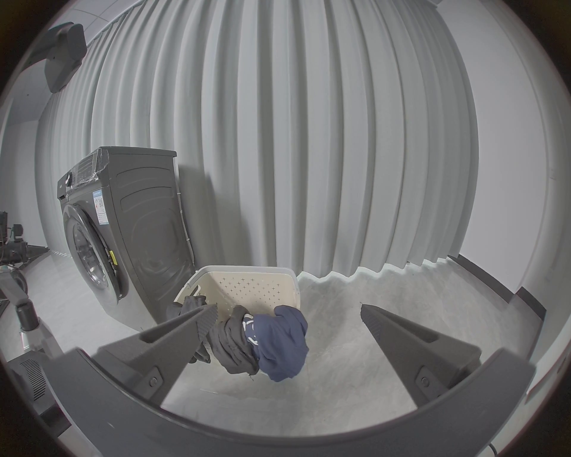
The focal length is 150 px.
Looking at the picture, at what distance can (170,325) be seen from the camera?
0.060m

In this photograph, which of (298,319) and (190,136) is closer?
(298,319)

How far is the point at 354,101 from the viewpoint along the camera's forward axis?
653 millimetres

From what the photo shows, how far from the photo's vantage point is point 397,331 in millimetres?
60

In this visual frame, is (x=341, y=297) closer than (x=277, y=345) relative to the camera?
No

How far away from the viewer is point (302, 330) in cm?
31.0

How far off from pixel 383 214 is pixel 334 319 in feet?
2.256

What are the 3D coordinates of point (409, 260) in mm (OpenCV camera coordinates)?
(981, 255, 1015)

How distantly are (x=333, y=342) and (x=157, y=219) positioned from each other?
91.9cm

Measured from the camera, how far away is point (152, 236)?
49.3 centimetres

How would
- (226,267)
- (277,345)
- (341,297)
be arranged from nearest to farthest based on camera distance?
1. (277,345)
2. (226,267)
3. (341,297)

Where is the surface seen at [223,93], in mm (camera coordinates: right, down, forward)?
(-332, -717, 628)

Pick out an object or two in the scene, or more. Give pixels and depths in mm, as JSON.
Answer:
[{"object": "clothes", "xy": [261, 345], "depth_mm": 300}]

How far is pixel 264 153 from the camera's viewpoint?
746mm

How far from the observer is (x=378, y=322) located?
79mm

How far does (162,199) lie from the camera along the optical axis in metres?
0.550

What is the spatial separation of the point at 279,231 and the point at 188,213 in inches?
21.62

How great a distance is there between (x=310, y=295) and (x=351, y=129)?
38.45 inches
